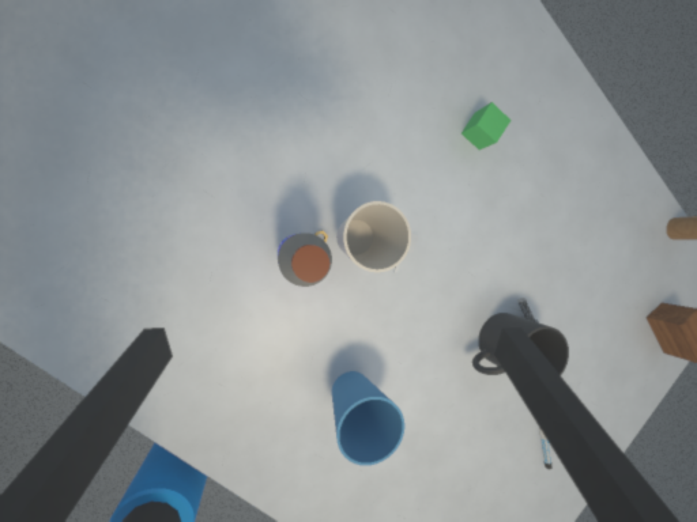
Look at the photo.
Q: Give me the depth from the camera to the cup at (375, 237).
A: 41.0 cm
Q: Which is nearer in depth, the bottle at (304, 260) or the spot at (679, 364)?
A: The bottle at (304, 260)
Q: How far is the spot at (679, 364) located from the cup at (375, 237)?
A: 62.6 cm
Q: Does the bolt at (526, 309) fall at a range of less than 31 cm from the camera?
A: No
